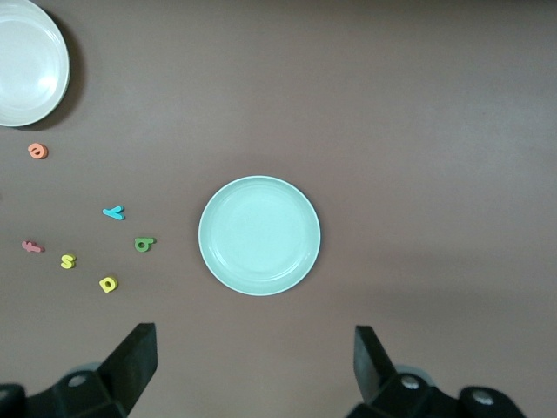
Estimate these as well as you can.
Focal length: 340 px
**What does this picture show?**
A view from above of a mint-coloured plate, part of a white plate and several small colourful letter-shaped pieces on a grey-brown surface, with black gripper fingers at the bottom edge.

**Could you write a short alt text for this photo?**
Two plates and a scattering of colourful letter shapes on a plain surface.

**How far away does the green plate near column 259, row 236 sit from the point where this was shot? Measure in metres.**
0.566

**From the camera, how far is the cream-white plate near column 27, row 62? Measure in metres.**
0.544

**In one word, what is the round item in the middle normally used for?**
Eating

